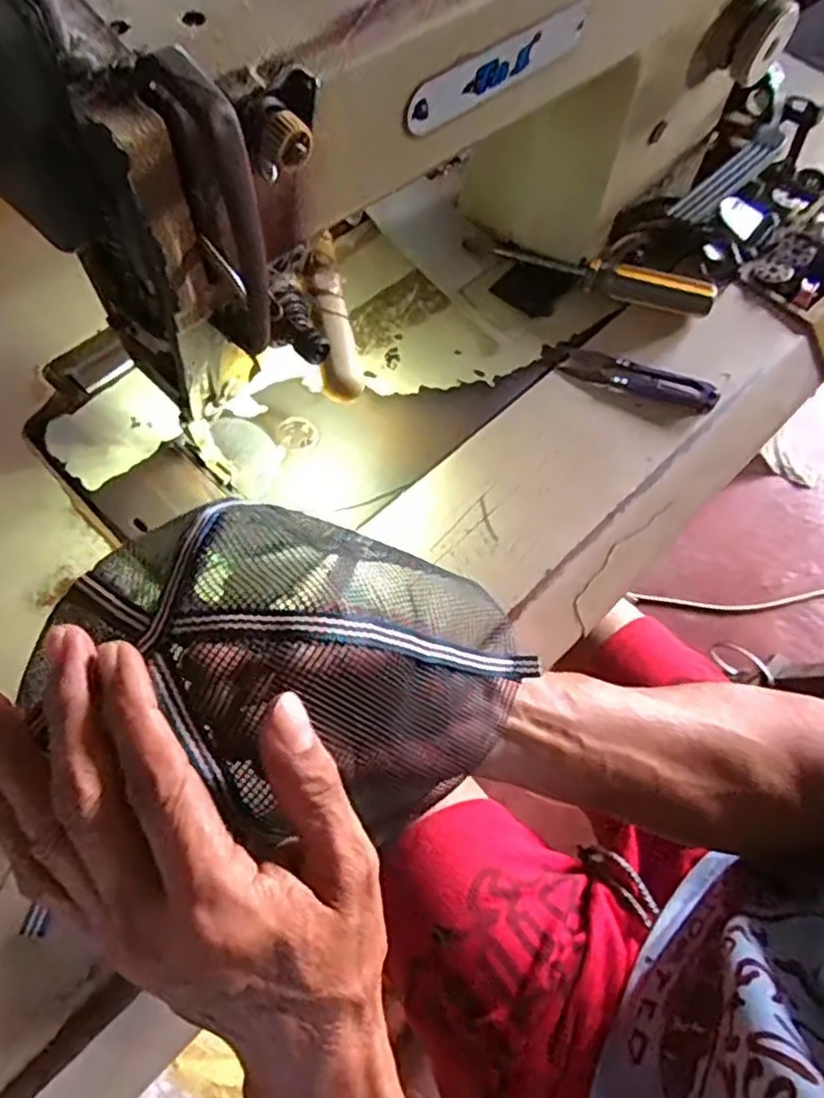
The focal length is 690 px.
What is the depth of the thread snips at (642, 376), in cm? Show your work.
Opposite edges: (544, 354), (717, 403)
Physical span parallel to the image plane ≈ 11.4 cm
Span in the image = √((717 − 544)² + (403 − 354)²) = 180 px
Depth = focal length × physical span / span in the image = 690 × 11.4 / 180 = 43.7 cm
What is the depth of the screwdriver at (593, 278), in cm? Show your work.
Opposite edges: (493, 254), (718, 297)
Physical span parallel to the image plane ≈ 15.3 cm
Span in the image = √((718 − 493)² + (297 − 254)²) = 229 px
Depth = focal length × physical span / span in the image = 690 × 15.3 / 229 = 46.1 cm
